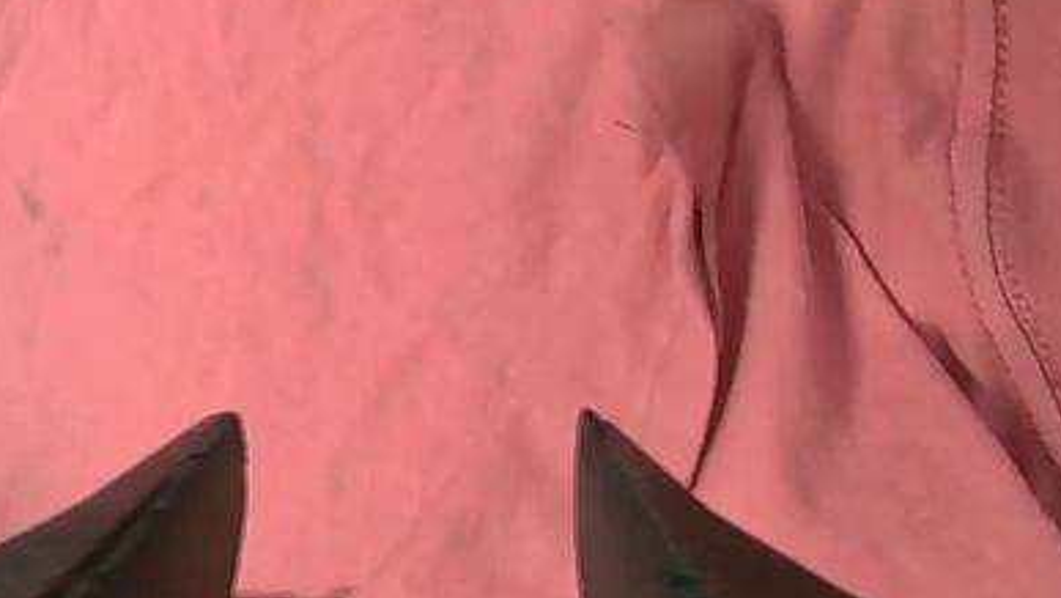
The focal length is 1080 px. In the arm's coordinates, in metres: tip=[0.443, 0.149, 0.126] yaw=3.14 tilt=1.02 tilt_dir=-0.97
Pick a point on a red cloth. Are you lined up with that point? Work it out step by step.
Red cloth: at (492, 48)
Where the gripper would land if lowered straight down: (773, 360)
Offset right in the picture ≈ -0.075 m
Offset up in the picture ≈ 0.072 m
Picture right, in the arm's axes = (cos(yaw), sin(yaw)) = (cos(3.14), sin(3.14)) = (-1.000, 0.002)
Picture up, in the arm's axes = (-sin(yaw), cos(yaw)) = (-0.002, -1.000)
Move = offset right × picture right + offset up × picture up = -0.075 × (-1.000, 0.002) + 0.072 × (-0.002, -1.000) = (0.075, -0.072) m
Target = tip + move = (0.443, 0.149) + (0.075, -0.072) = (0.518, 0.077) m
Distance to move = √(0.075² + (-0.072)²) = 0.104 m
Lined up (within 0.02 m)? 0.104 ≥ 0.02, so no
